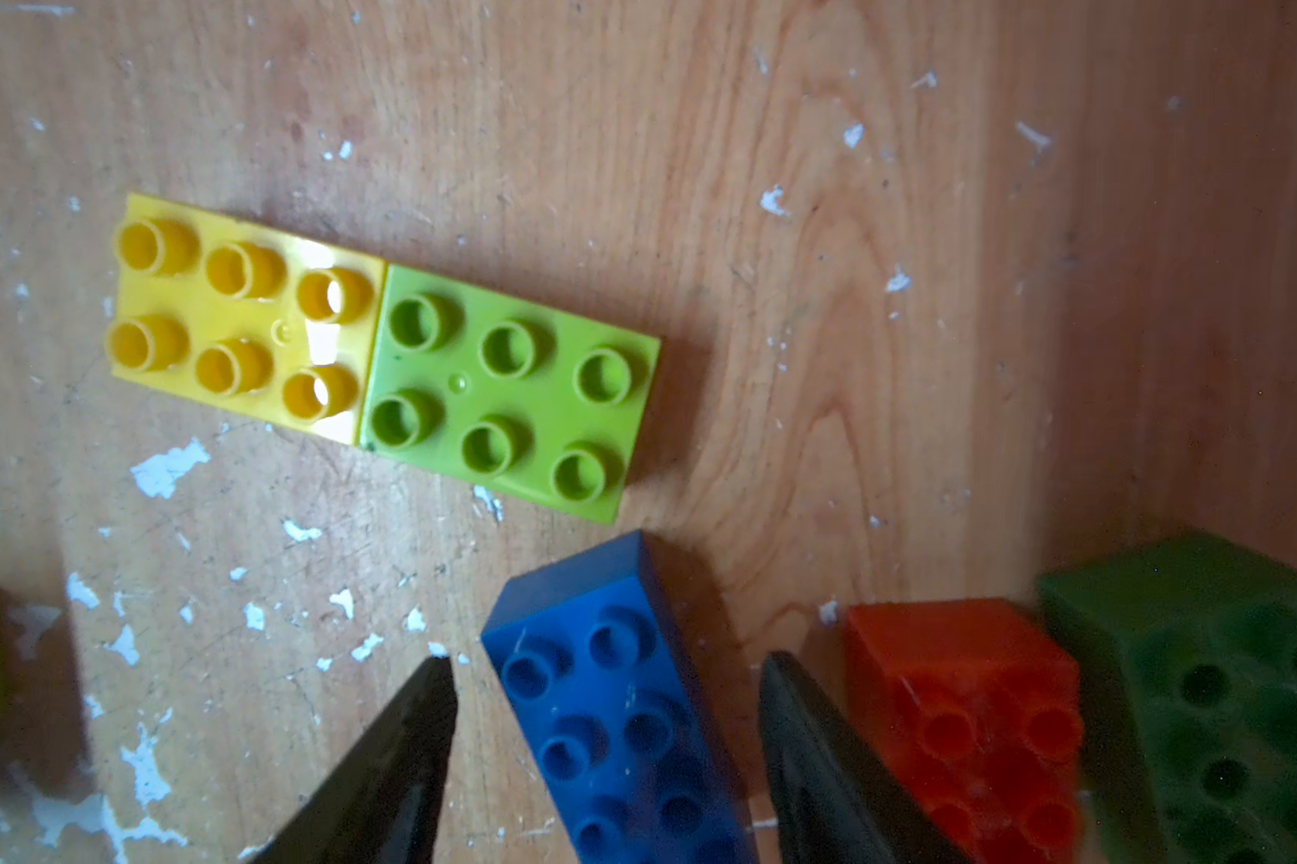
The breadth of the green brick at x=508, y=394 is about 31 mm.
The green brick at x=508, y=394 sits 92 mm from the camera.
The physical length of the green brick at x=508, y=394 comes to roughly 49 mm.
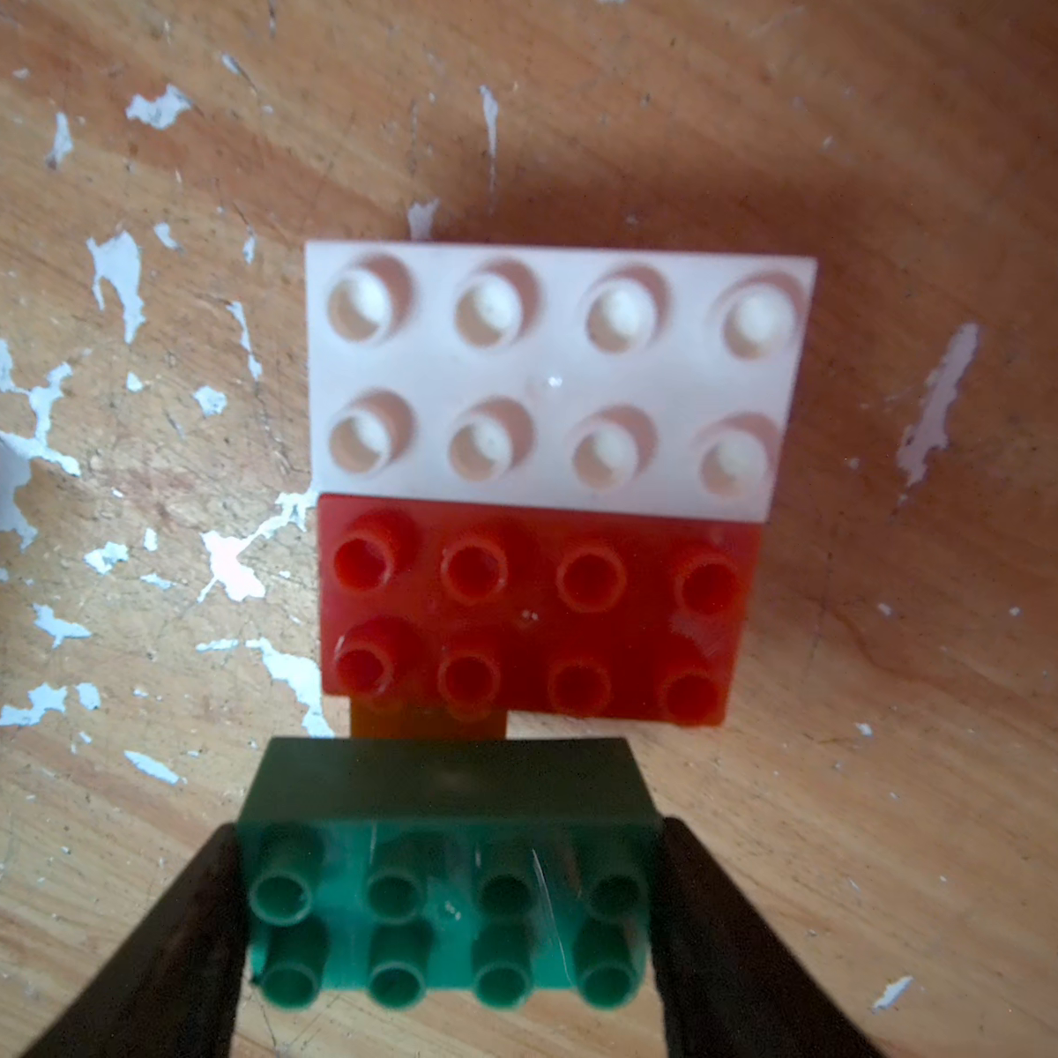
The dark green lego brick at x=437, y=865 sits 86 mm from the camera.
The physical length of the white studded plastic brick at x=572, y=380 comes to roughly 66 mm.
